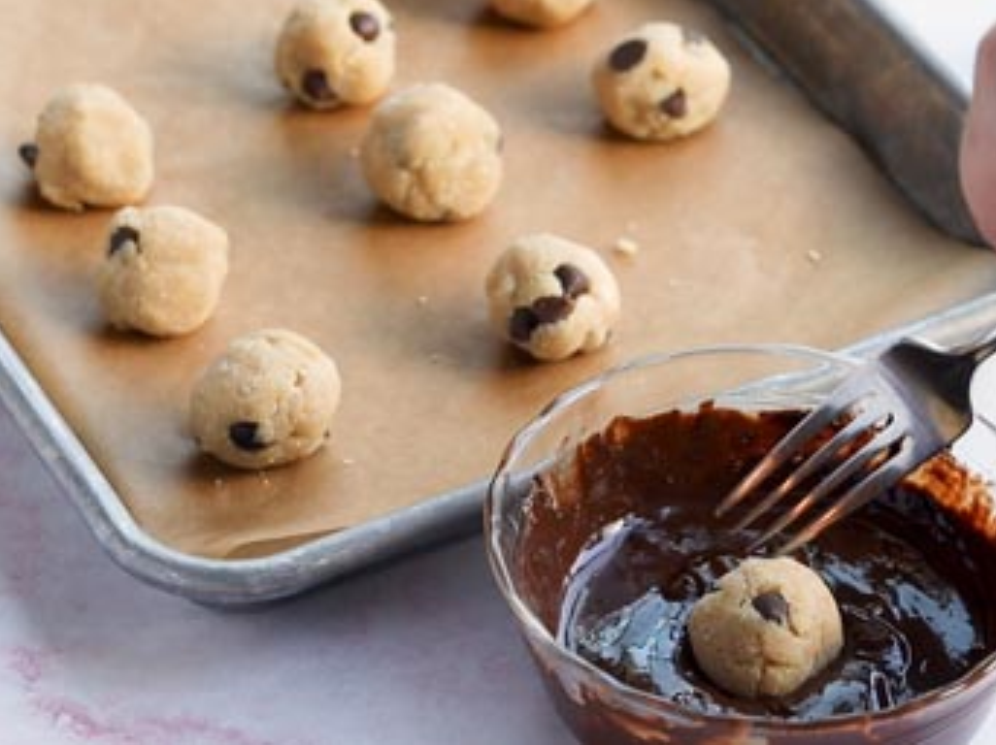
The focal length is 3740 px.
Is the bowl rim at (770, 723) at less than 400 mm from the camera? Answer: No
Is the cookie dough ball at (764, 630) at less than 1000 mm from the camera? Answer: Yes
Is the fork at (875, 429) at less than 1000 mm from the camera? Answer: Yes
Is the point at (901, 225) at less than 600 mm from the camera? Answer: No
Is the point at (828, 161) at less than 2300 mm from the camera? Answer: Yes
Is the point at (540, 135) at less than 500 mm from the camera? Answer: No
